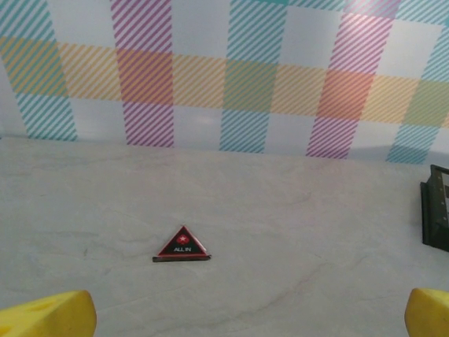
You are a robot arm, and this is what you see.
Taken left-right from the claw, the red-and-black triangle is located 78 millimeters to the left.
The axial distance from the jaws to the red-and-black triangle is 245 millimeters.
